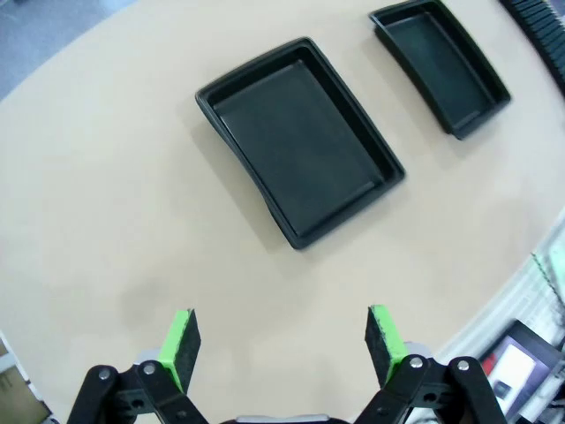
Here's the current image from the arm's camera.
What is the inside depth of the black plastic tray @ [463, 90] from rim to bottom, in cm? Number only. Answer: 2.9
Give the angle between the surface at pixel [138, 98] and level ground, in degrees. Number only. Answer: 0
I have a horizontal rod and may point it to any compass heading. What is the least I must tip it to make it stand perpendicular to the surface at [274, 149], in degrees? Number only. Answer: 90
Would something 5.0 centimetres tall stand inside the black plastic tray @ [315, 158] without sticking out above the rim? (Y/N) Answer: N.
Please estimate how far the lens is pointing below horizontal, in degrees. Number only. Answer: 82
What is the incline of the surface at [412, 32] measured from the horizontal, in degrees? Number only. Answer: 1
